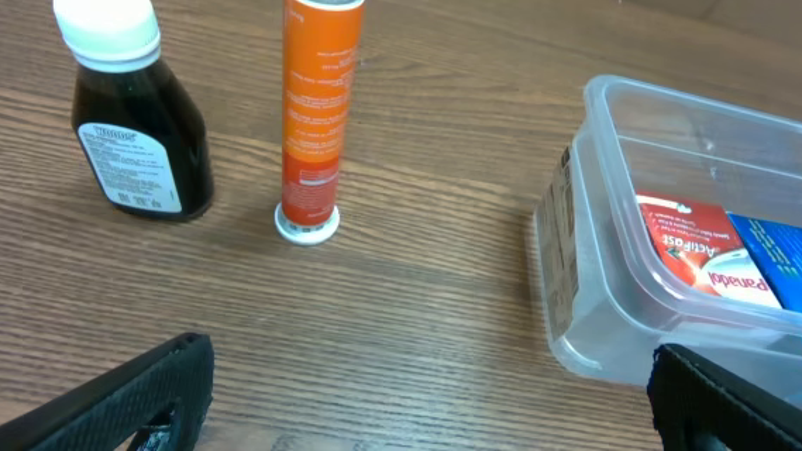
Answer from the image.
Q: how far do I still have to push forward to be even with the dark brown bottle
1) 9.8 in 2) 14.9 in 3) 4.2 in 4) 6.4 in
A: 3
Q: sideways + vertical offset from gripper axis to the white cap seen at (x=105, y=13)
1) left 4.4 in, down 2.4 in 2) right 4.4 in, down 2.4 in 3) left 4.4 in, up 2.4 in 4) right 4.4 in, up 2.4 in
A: 3
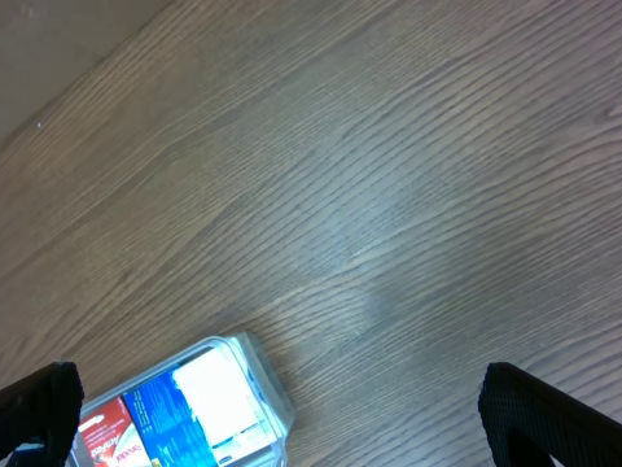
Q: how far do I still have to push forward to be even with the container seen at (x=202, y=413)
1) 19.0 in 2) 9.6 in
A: 2
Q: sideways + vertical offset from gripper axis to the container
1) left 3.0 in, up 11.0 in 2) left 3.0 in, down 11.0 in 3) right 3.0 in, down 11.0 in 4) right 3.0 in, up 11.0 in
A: 2
